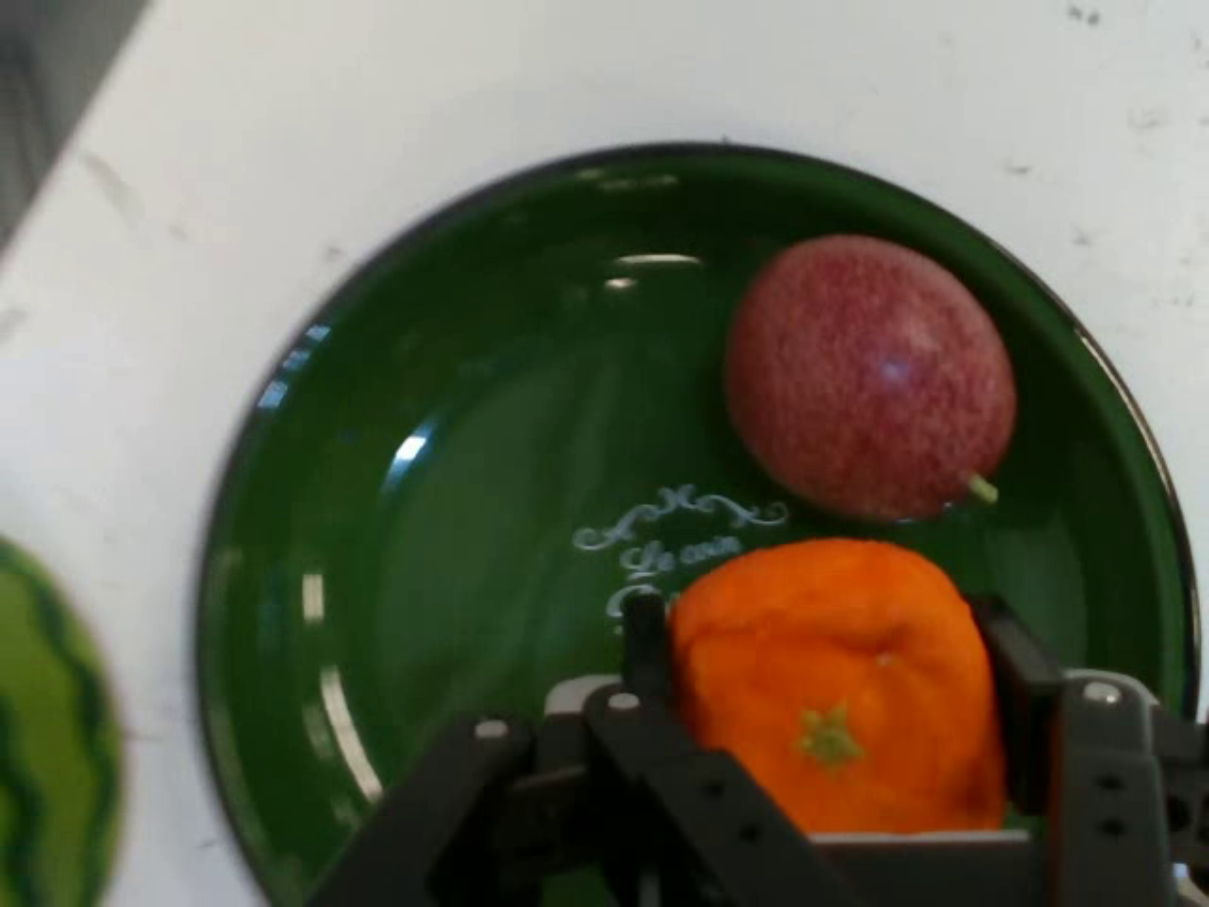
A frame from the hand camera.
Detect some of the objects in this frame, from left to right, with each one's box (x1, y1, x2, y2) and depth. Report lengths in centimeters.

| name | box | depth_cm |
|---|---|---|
| green striped watermelon | [0, 539, 121, 907] | 27.5 |
| green plate | [198, 145, 1198, 903] | 29.8 |

